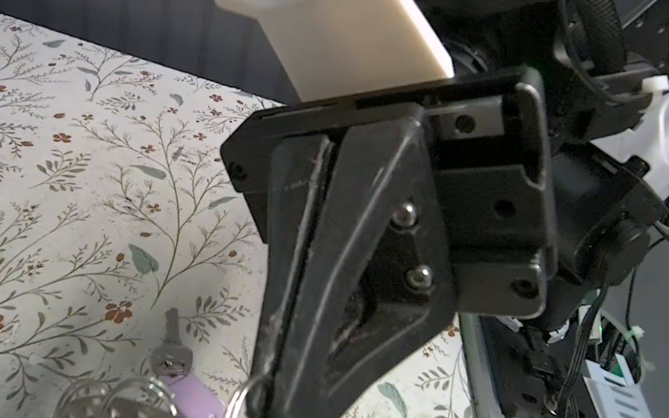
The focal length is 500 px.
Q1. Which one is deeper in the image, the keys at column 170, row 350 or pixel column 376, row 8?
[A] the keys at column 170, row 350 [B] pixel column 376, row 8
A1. [A]

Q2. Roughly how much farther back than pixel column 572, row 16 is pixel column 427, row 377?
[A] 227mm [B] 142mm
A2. [B]

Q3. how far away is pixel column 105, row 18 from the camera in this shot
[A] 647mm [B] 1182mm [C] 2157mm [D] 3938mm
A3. [A]

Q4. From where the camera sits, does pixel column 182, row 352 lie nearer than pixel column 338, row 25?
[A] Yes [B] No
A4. [B]

